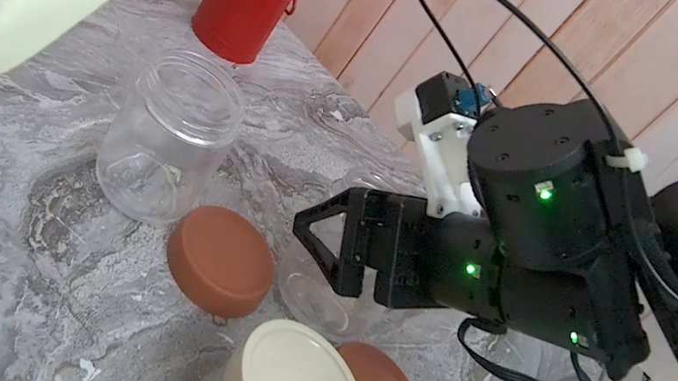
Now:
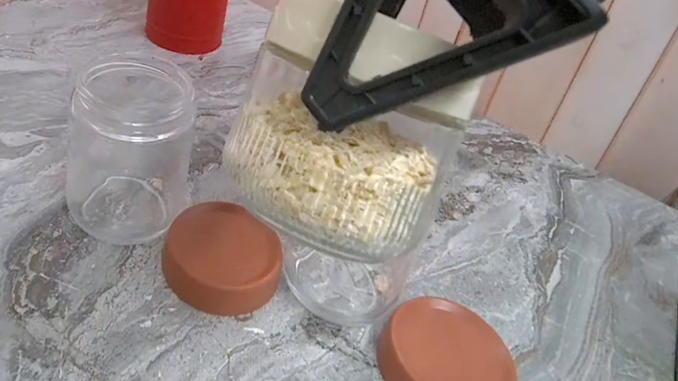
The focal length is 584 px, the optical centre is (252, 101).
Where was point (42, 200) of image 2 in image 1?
[70, 149]
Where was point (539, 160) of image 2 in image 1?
hidden
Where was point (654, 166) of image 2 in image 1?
hidden
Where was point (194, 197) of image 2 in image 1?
[206, 197]
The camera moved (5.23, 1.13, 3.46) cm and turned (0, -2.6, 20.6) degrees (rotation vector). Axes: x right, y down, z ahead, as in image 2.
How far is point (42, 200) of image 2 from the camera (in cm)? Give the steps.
Same point in image 1: (70, 149)
Lens distortion: small
Corrected for the turn = (70, 149) rotated by (0, 2.6, -20.6) degrees = (126, 204)
Shift in x = 126 - 42 = 84 px
Pixels from centre = 126 - 252 = -126 px
Depth = (focal length * move right - pixels from centre * move ahead) / shift = (584 * 5.23 - (-126) * 3.46) / 84 = (3054.32 - (-435.96)) / 84 = 3490.28 / 84 = 41.6 cm
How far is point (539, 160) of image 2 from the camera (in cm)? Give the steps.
Same point in image 1: hidden, so can't triangulate
Estimated depth ~ 60.0 cm
